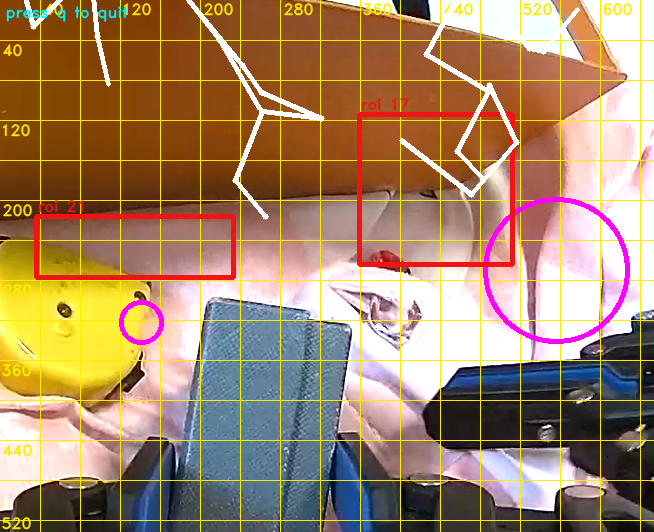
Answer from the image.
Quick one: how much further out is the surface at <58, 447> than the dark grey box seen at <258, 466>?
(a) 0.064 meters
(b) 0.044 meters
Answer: b
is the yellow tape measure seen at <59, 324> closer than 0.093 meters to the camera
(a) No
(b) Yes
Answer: a
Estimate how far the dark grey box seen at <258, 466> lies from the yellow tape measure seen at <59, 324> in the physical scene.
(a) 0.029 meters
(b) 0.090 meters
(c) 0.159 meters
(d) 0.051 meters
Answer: b
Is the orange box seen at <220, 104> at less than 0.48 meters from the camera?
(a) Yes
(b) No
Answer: a
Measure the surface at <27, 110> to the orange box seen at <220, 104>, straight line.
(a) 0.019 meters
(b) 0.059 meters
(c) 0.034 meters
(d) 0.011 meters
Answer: b
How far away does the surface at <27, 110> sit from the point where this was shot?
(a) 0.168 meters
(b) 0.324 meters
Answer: a
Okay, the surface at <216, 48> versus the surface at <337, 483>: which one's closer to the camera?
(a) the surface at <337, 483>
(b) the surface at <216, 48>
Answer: a
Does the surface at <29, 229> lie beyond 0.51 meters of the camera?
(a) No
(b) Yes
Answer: a
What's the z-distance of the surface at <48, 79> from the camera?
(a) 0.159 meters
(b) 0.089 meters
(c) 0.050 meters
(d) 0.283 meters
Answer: a
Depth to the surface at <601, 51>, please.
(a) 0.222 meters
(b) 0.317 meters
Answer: b
